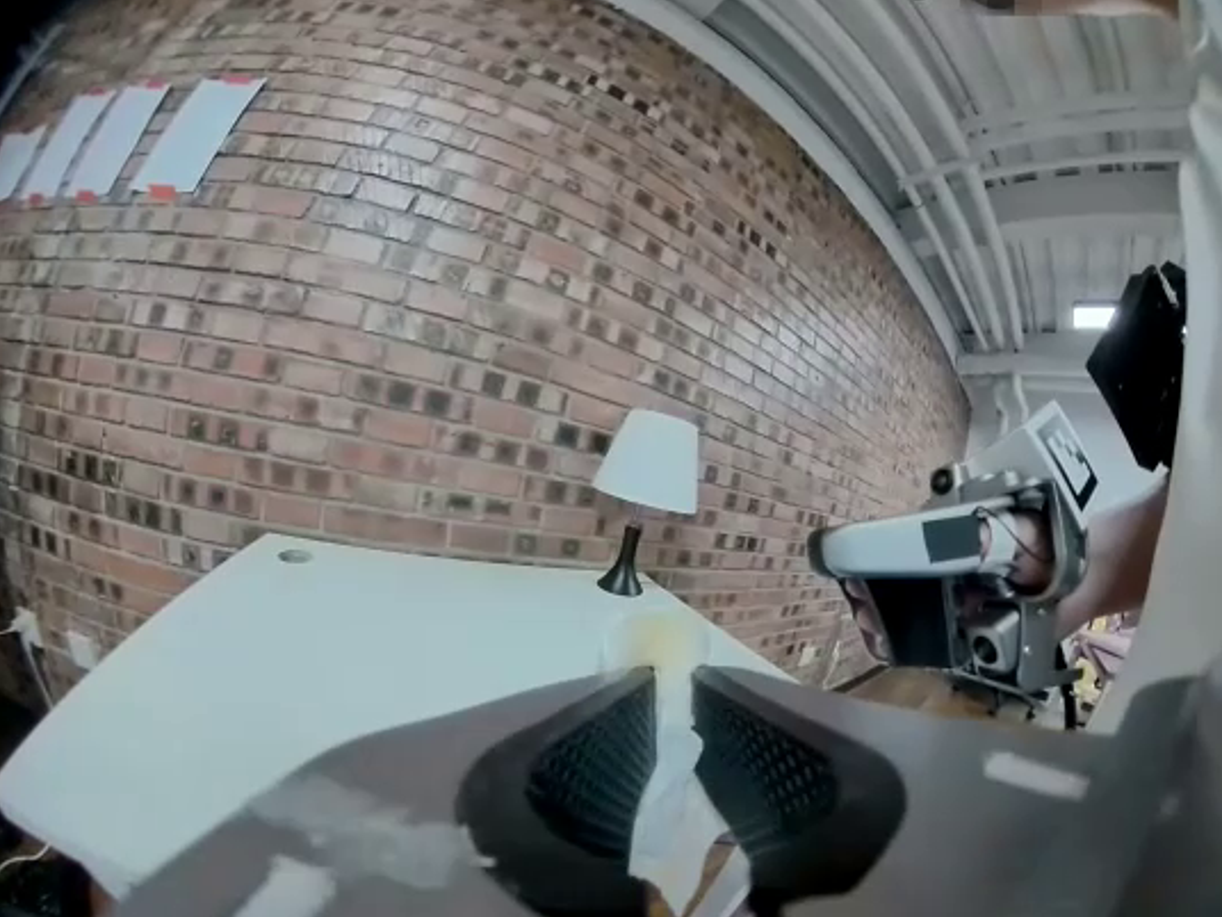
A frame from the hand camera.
Give me the width of the white shade seen at (653, 466), please. about 164 mm
